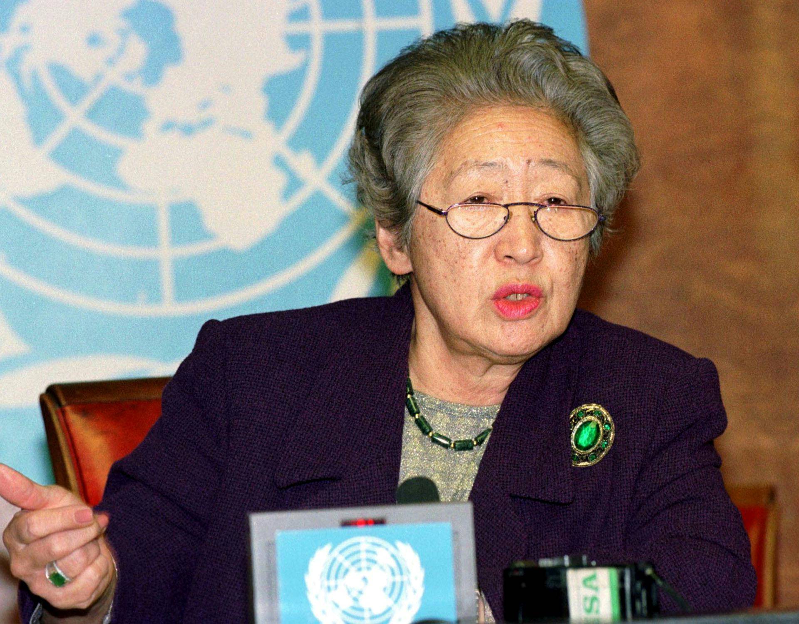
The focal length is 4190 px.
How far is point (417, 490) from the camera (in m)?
2.919
